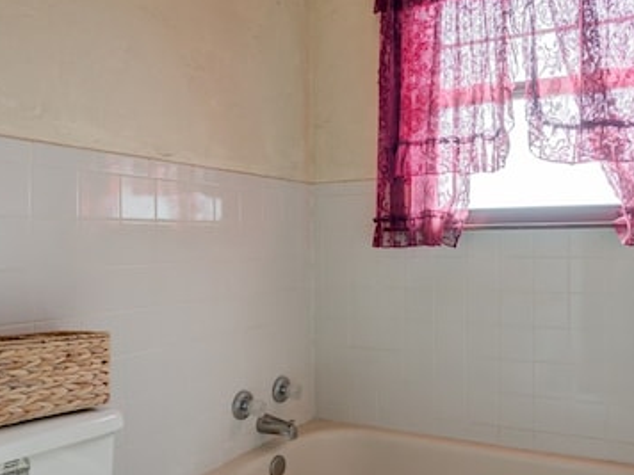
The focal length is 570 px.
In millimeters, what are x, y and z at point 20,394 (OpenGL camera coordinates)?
(-536, -289, -1114)

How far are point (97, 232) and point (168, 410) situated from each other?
53cm

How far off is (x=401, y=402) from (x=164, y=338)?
889 millimetres

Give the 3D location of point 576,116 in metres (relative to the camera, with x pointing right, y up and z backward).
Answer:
(0.78, 0.36, -1.63)

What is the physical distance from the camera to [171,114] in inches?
65.7

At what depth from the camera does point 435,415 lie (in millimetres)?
1959

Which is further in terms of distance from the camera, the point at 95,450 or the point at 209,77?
the point at 209,77

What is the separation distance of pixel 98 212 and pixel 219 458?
2.72ft

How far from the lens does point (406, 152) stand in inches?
75.8

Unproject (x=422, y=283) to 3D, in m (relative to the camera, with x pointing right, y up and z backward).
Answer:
(0.38, -0.16, -1.98)

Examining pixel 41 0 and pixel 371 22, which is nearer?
pixel 41 0

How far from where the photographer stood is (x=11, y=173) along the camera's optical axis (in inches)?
51.9

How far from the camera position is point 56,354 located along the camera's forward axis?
3.84ft

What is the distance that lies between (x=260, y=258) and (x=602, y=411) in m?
1.22

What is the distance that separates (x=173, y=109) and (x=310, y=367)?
1.08 m

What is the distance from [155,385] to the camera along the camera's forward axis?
159 centimetres

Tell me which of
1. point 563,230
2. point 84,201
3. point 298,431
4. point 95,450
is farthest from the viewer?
point 298,431

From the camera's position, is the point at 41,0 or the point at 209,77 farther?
the point at 209,77

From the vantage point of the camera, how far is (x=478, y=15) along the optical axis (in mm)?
1810

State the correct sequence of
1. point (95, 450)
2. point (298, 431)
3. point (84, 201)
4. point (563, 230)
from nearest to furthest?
1. point (95, 450)
2. point (84, 201)
3. point (563, 230)
4. point (298, 431)

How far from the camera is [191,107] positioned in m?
1.73

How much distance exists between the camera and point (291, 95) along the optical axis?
2.13 meters

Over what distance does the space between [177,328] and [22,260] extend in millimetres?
460
